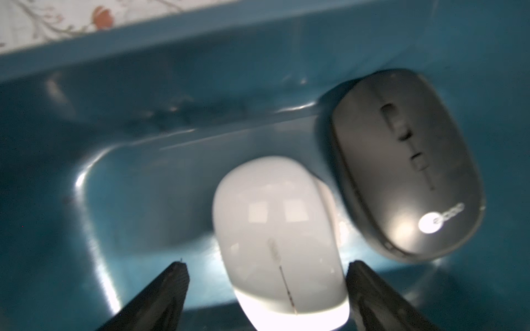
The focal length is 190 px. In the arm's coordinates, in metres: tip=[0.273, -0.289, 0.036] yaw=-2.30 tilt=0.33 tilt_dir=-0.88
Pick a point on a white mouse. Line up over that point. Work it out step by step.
White mouse: at (275, 237)
Where the gripper would land: (264, 270)
Offset right in the picture ~ 0.006 m
Offset up in the picture ~ 0.022 m
Picture right, in the arm's axes = (cos(yaw), sin(yaw)) = (cos(-2.30), sin(-2.30)) = (-0.666, -0.746)
Picture up, in the arm's axes = (-sin(yaw), cos(yaw)) = (0.746, -0.666)
Move = offset right * picture right + offset up * picture up = 0.006 * (-0.666, -0.746) + 0.022 * (0.746, -0.666) = (0.012, -0.019) m
Goal = tip + move = (0.273, -0.289) + (0.012, -0.019) = (0.285, -0.308) m
Length of the move = sqrt(0.012**2 + (-0.019)**2) = 0.022 m
Lined up before the move (within 0.02 m)? 0.022 >= 0.02, so no
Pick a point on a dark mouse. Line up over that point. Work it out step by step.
Dark mouse: at (407, 171)
Where the gripper would land: (264, 270)
Offset right in the picture ~ 0.066 m
Offset up in the picture ~ 0.048 m
Picture right, in the arm's axes = (cos(yaw), sin(yaw)) = (cos(-2.30), sin(-2.30)) = (-0.666, -0.746)
Picture up, in the arm's axes = (-sin(yaw), cos(yaw)) = (0.746, -0.666)
Move = offset right * picture right + offset up * picture up = 0.066 * (-0.666, -0.746) + 0.048 * (0.746, -0.666) = (-0.008, -0.081) m
Goal = tip + move = (0.273, -0.289) + (-0.008, -0.081) = (0.265, -0.370) m
Length of the move = sqrt((-0.008)**2 + (-0.081)**2) = 0.081 m
Lined up before the move (within 0.02 m)? 0.081 >= 0.02, so no
